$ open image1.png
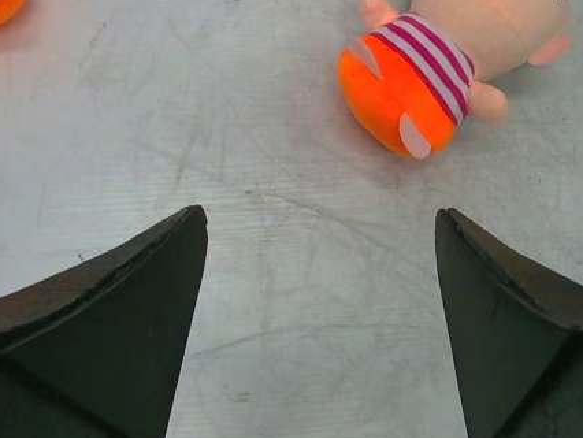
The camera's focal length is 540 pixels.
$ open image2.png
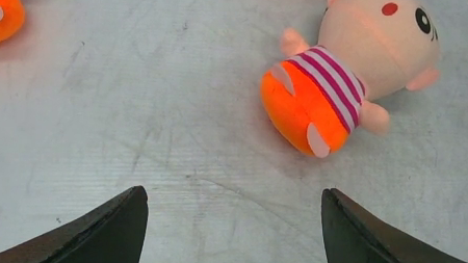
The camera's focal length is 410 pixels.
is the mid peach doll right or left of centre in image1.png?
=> right
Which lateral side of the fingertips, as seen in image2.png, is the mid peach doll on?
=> right
